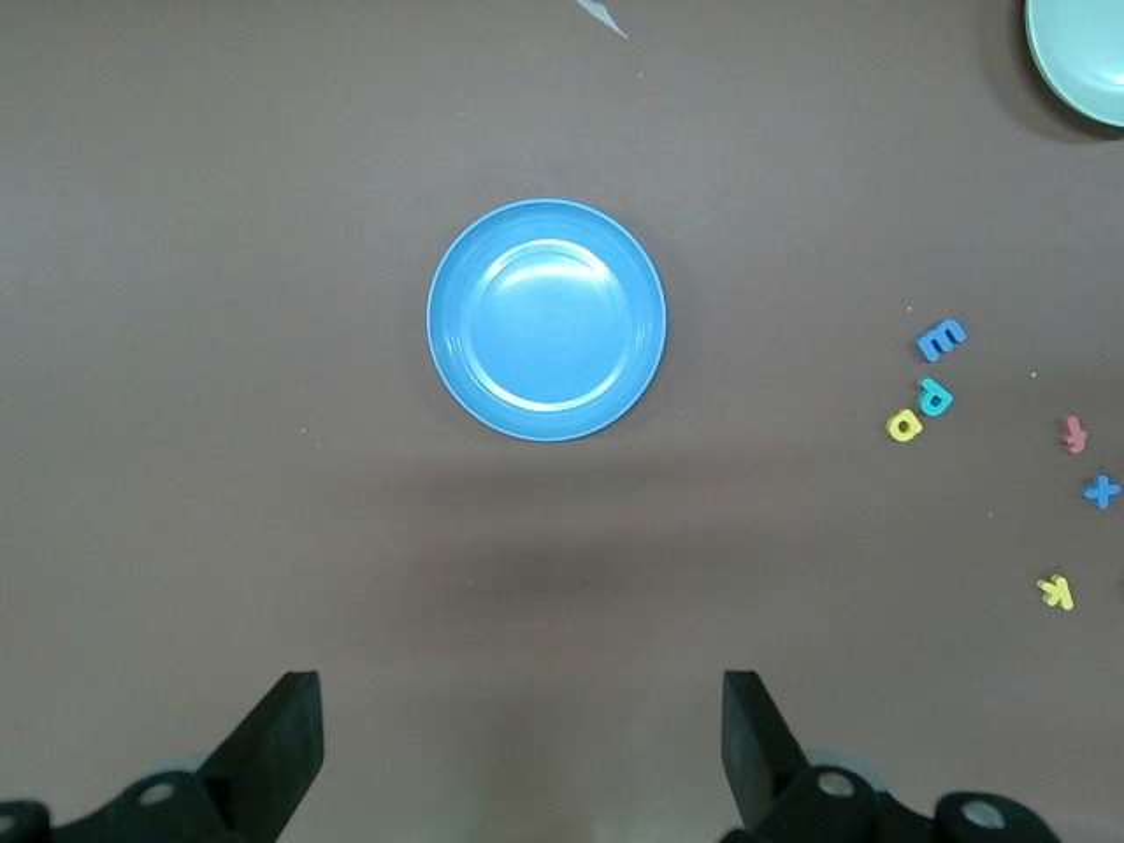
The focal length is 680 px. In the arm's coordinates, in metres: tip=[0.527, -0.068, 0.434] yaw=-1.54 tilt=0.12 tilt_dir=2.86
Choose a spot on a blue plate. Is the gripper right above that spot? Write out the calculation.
Blue plate: pixel (548, 315)
Spot straight below the gripper: (573, 400)
Error right in the picture: about -0.020 m
Error up in the picture: about 0.073 m
Picture right, in the arm's axes = (cos(yaw), sin(yaw)) = (cos(-1.54), sin(-1.54)) = (0.031, -1.000)
Picture up, in the arm's axes = (-sin(yaw), cos(yaw)) = (1.000, 0.031)
Move = error right * picture right + error up * picture up = -0.020 * (0.031, -1.000) + 0.073 * (1.000, 0.031) = (0.072, 0.022) m
Target = tip + move = (0.527, -0.068) + (0.072, 0.022) = (0.599, -0.046) m
Length of the move = sqrt(0.072^2 + 0.022^2) = 0.075 m
Lined up (within 0.02 m)? 0.075 >= 0.02, so no
